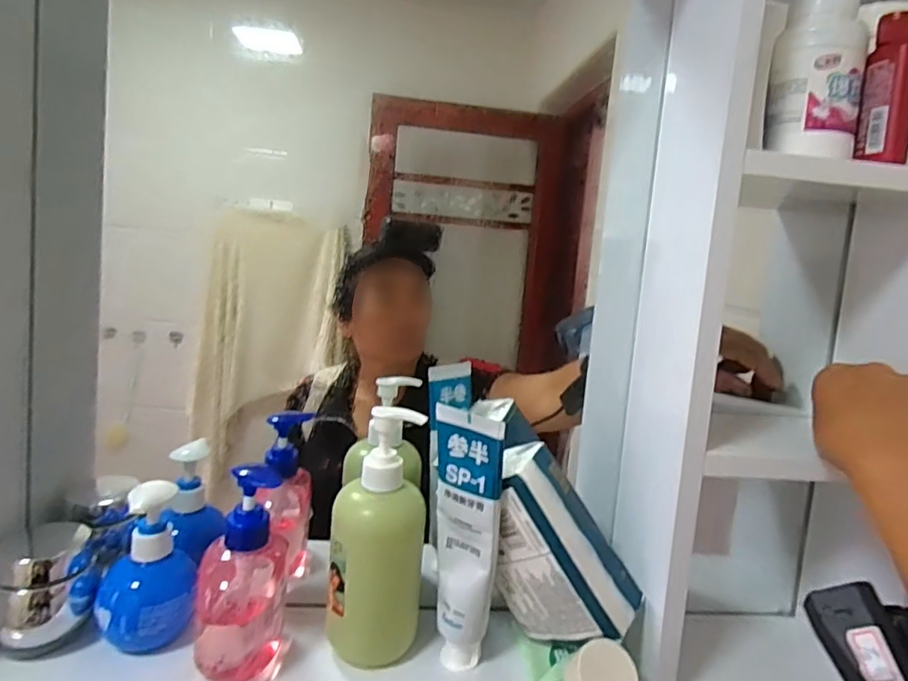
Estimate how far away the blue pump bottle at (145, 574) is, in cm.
42.5
